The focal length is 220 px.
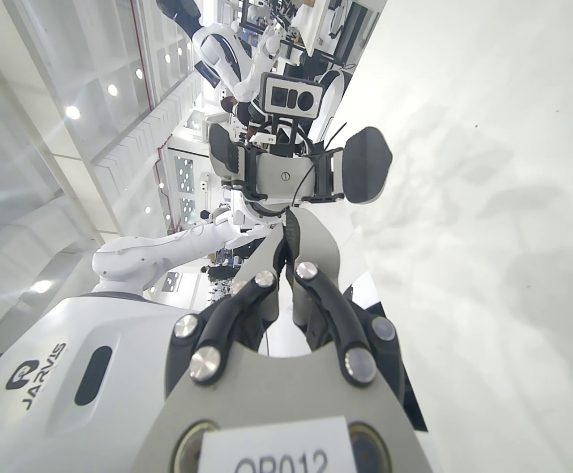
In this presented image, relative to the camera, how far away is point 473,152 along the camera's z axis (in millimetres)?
185

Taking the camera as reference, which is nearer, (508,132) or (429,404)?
(508,132)

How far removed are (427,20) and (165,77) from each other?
22.949 ft

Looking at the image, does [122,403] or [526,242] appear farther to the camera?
[122,403]

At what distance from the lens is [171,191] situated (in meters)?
5.677

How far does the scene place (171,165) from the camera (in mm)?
5466

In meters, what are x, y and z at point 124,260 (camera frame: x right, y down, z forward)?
(-0.373, 0.079, 0.447)

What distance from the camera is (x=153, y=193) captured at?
223.19 inches

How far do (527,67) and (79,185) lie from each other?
582.8 centimetres

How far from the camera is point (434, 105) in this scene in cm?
23.1

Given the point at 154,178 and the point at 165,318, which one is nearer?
the point at 165,318

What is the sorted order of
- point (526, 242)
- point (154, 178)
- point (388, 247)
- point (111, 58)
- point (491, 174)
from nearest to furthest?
1. point (526, 242)
2. point (491, 174)
3. point (388, 247)
4. point (111, 58)
5. point (154, 178)

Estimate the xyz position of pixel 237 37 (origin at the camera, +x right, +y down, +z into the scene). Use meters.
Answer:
(-0.333, -1.187, 1.262)

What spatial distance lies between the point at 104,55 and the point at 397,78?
5.932 metres

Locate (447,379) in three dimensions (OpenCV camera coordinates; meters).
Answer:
(0.137, 0.134, 0.175)

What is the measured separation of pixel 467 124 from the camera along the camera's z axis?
19.3 cm

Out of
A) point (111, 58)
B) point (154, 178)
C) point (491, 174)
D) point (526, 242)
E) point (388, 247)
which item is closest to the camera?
point (526, 242)

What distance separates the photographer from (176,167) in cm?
549.7

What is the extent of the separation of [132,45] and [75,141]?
2.559m

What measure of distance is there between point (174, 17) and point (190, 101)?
5.444 m

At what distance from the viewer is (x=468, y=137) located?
191mm

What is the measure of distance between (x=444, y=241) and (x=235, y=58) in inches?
60.95

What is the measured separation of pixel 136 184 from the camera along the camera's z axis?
4.942 meters
